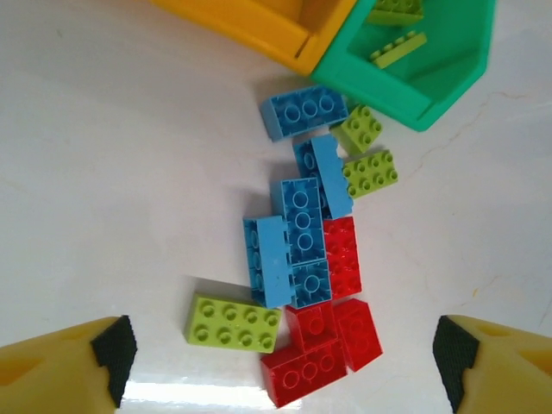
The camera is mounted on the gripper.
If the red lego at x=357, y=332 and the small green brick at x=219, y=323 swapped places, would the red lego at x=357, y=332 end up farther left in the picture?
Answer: Yes
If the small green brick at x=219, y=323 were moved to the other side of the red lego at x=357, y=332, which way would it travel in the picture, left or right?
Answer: Right
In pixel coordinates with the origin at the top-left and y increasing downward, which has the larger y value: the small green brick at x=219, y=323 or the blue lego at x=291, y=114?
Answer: The small green brick
